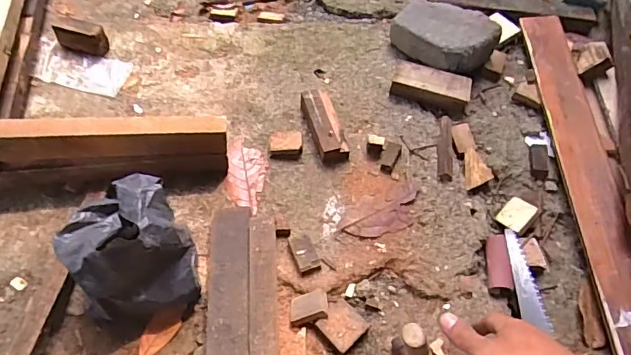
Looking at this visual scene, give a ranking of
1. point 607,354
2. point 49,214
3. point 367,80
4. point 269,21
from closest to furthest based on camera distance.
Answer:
point 607,354 → point 49,214 → point 367,80 → point 269,21

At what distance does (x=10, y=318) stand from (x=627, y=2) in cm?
131.5

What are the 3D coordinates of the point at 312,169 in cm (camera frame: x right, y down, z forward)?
(-0.6, -1.4, 86.6)

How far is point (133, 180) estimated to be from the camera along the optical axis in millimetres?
701

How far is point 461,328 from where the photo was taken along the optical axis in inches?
17.25

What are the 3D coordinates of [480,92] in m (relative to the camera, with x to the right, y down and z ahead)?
(0.341, -0.176, 0.979)

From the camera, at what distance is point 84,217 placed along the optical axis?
0.69 meters

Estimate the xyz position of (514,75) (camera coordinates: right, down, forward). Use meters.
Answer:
(0.414, -0.213, 0.988)

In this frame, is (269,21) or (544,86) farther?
(269,21)

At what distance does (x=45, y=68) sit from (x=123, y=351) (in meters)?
0.61

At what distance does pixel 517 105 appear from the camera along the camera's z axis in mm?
959

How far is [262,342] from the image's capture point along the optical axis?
2.139 feet

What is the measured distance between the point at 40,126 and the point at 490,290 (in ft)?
2.47

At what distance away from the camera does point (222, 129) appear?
0.77 m

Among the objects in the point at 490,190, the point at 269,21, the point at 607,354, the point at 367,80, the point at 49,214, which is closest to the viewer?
the point at 607,354

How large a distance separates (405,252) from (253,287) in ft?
0.85

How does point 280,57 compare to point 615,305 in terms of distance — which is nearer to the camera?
point 615,305

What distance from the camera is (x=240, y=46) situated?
1.02 metres

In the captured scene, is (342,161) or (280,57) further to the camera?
(280,57)

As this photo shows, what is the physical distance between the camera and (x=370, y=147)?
88.8 centimetres

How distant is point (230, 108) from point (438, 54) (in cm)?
42.6

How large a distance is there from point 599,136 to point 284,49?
2.098 feet

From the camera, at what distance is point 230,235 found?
29.66 inches
